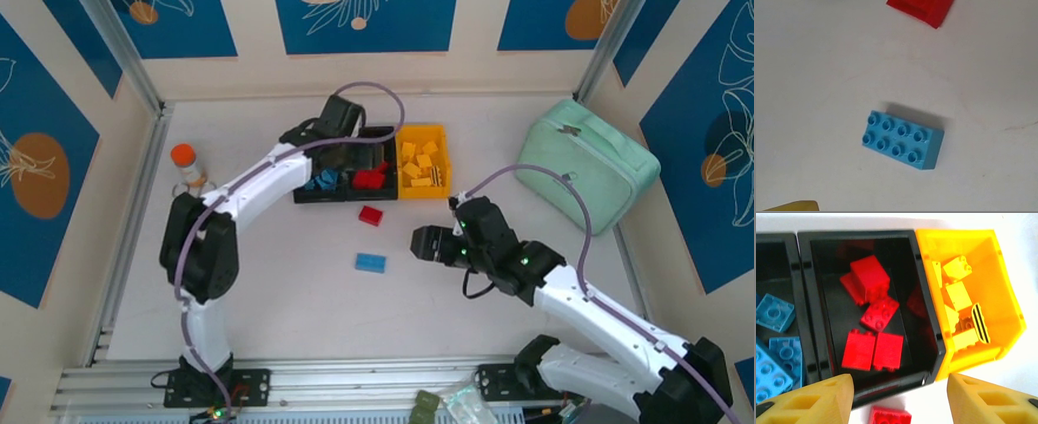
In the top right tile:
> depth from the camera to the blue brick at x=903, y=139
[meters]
About 0.256 meters.
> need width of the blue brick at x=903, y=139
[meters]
About 0.031 meters.
